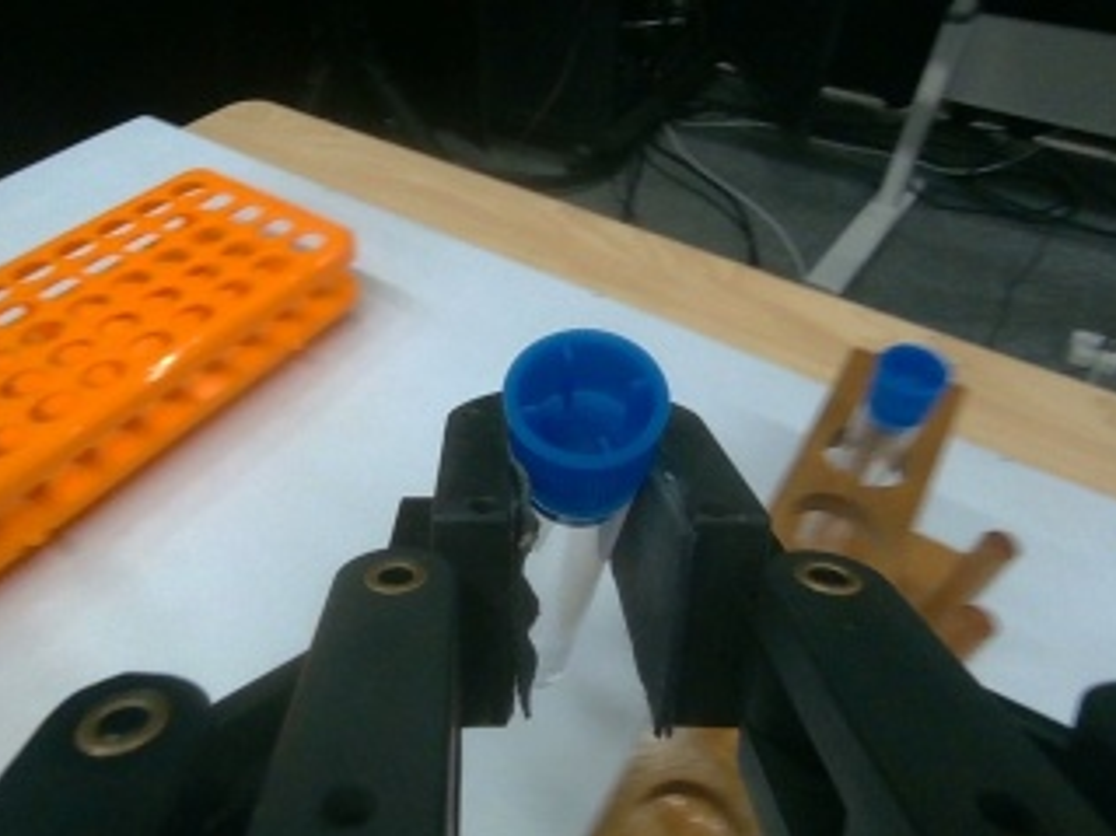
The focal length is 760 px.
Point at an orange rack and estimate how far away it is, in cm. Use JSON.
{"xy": [1, 404], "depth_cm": 29.1}
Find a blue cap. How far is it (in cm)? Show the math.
Position in the image: (911, 376)
Opposite edges: (898, 426), (918, 348)
Apparent size = √((918 − 898)² + (426 − 348)²) = 81 px
Physical size ≈ 2.0 cm
Depth = focal length × physical size / apparent size = 760 × 2.0 / 81 = 18.8 cm
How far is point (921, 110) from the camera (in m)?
1.411
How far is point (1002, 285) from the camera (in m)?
1.416
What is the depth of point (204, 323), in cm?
32.2
